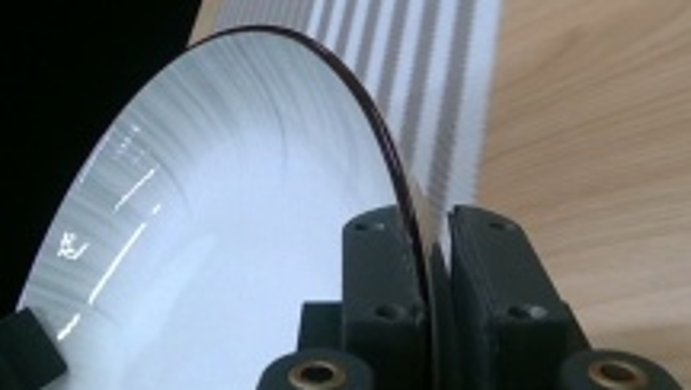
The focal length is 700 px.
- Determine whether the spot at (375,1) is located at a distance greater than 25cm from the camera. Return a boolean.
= true
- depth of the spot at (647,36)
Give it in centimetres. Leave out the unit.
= 22.4
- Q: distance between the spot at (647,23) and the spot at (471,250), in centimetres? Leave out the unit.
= 16.9
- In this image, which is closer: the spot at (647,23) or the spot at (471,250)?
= spot at (471,250)
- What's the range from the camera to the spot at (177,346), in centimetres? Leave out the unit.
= 19.1
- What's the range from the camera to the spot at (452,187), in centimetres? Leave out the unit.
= 26.6
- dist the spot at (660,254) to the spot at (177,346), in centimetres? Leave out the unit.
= 13.6
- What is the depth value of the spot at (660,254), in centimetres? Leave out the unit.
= 18.9
